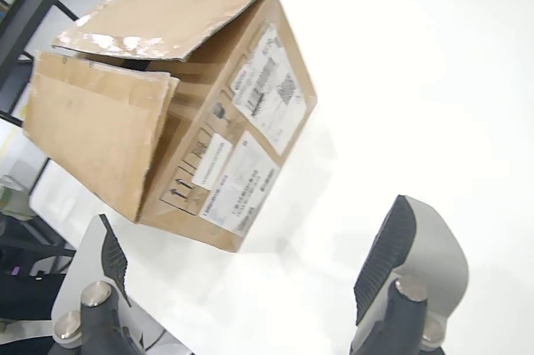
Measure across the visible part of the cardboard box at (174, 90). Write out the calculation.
Real span ≈ 33.4 cm
Edge pixels: (63, 32), (289, 151)
Span in pixels = √((289 − 63)² + (151 − 32)²) = 255 px
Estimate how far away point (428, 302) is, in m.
0.076
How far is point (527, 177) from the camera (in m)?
0.246
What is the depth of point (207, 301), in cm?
35.2
